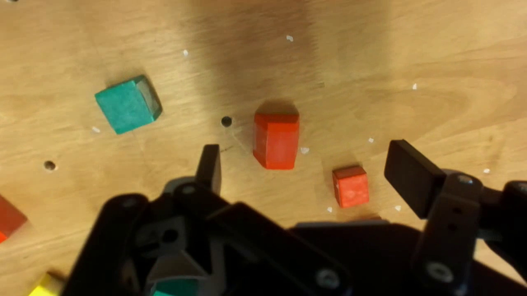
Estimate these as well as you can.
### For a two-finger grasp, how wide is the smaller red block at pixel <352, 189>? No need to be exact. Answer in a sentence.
The smaller red block at pixel <352, 189> has a width of 3 cm.

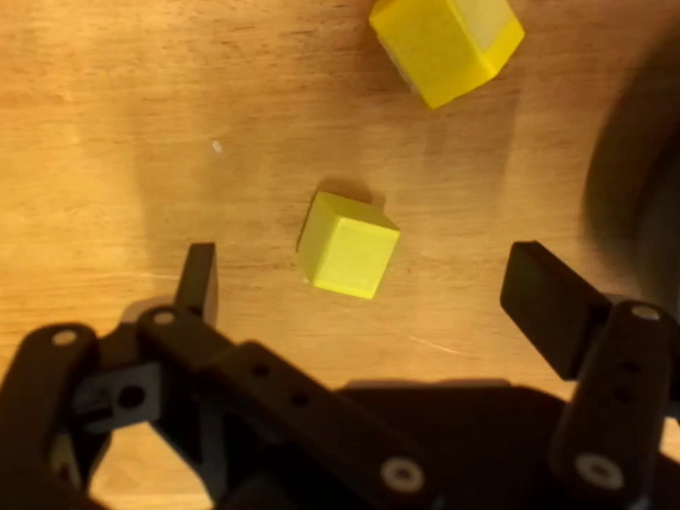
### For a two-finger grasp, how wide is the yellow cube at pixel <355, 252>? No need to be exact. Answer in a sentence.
The yellow cube at pixel <355, 252> has a width of 4 cm.

